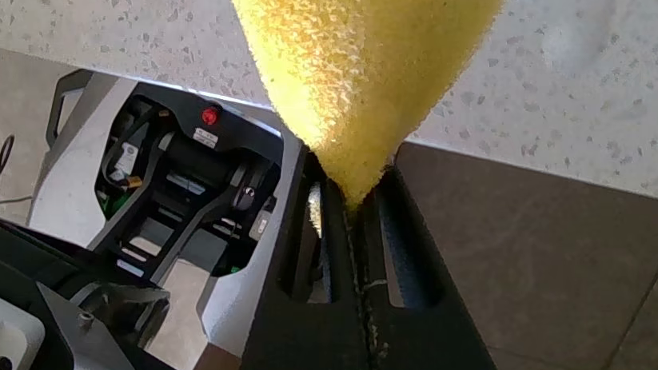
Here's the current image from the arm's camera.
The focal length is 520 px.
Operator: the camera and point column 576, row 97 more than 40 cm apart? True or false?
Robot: false
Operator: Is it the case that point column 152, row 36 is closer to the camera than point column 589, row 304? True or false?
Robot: true
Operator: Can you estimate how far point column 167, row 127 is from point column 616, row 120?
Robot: approximately 83.9 cm
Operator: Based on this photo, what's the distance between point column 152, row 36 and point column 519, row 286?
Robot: approximately 107.6 cm
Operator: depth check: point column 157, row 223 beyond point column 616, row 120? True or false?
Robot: true
